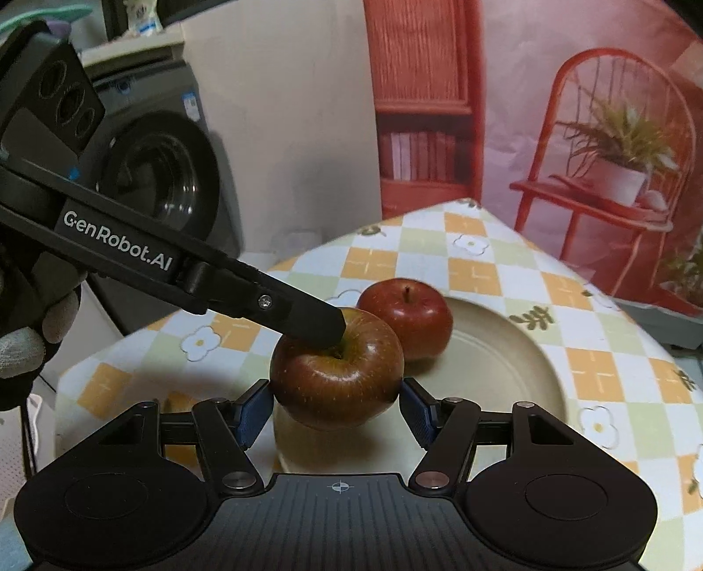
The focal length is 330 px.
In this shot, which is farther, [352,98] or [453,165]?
[352,98]

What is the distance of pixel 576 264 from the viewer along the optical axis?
621 millimetres

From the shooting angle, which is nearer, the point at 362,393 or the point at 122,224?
the point at 122,224

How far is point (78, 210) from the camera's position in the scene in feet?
0.206

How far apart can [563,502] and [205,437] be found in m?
0.080

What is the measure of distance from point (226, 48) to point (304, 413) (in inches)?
43.78

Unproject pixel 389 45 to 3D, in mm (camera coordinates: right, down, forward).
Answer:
(95, -471, 446)

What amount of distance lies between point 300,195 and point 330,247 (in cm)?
77.5

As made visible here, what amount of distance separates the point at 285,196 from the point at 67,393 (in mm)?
980

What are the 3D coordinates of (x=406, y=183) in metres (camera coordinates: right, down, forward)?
(0.143, -0.256, 0.634)

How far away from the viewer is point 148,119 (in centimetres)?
68.1

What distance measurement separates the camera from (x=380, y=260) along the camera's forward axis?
34.8 cm

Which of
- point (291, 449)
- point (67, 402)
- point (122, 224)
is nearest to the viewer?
point (122, 224)

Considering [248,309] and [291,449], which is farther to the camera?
[291,449]

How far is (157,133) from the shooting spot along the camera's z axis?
740 mm

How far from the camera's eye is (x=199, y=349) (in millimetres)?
281

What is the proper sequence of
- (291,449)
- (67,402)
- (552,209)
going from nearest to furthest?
1. (291,449)
2. (67,402)
3. (552,209)

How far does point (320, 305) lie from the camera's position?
0.430 feet

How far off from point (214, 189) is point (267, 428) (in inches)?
39.06

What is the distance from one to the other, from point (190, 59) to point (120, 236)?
1170 millimetres

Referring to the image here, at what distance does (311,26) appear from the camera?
659 millimetres

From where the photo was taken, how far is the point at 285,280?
0.339 metres

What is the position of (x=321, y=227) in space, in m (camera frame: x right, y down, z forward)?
(-0.054, -0.283, 1.147)
